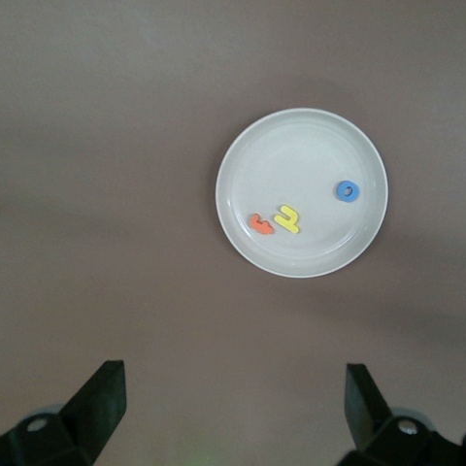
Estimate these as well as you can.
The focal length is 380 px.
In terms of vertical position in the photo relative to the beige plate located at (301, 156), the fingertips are further down.
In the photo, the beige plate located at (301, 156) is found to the right of the gripper.
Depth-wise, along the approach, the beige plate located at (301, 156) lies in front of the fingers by 0.291m.
